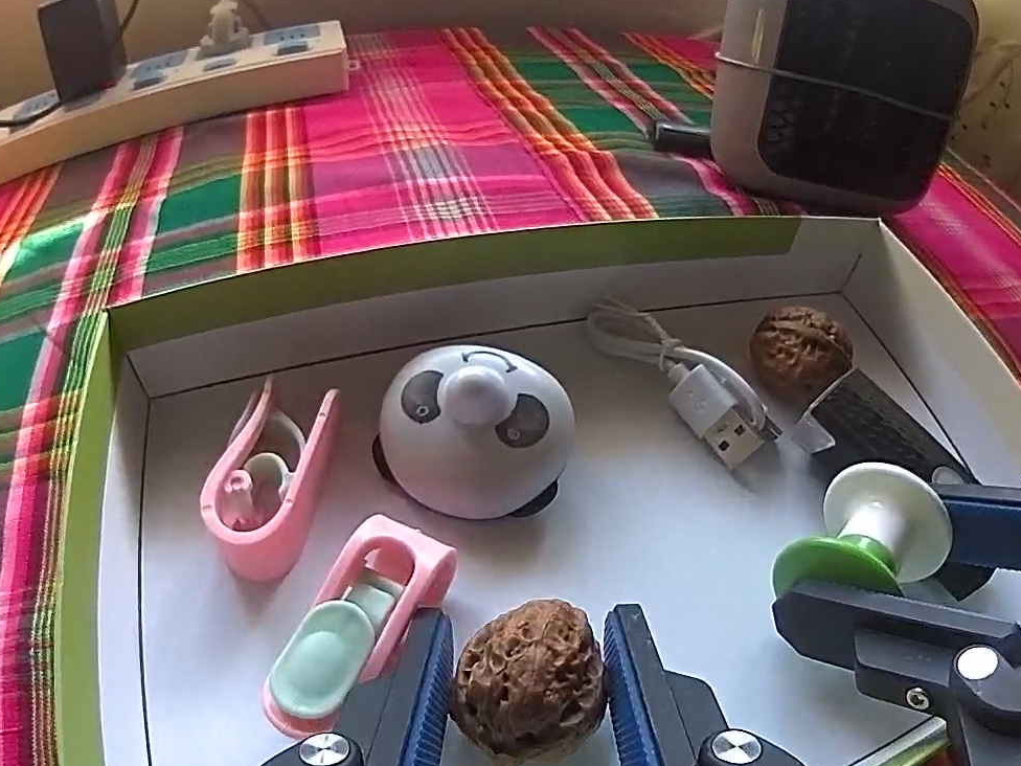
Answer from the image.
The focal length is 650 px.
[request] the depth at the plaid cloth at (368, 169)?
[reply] 24.2 centimeters
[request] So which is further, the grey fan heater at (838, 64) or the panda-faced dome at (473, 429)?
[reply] The grey fan heater
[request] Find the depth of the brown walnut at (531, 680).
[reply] 9.8 centimeters
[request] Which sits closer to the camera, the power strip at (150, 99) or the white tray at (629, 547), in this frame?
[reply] The white tray
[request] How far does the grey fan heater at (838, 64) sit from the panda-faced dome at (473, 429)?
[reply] 21.3 centimeters
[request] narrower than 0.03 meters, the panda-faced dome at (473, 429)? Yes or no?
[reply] No
